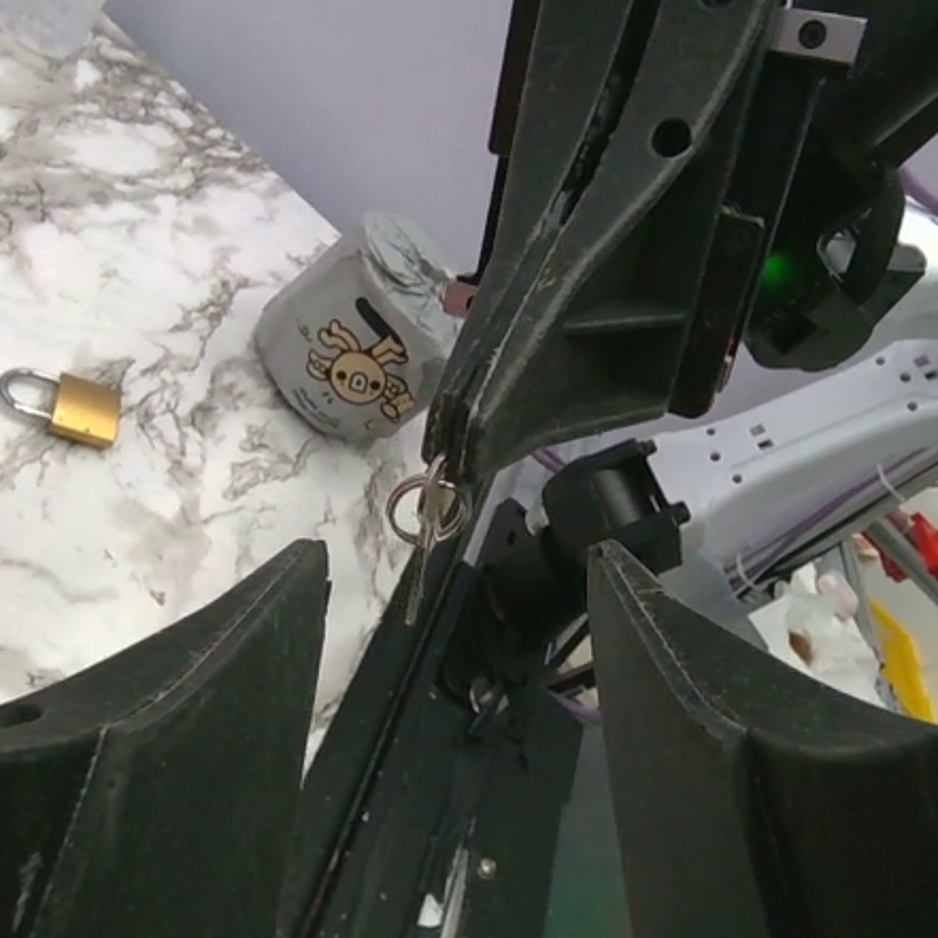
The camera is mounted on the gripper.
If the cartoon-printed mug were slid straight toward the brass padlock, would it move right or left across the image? Left.
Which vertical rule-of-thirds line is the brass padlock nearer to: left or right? Left.
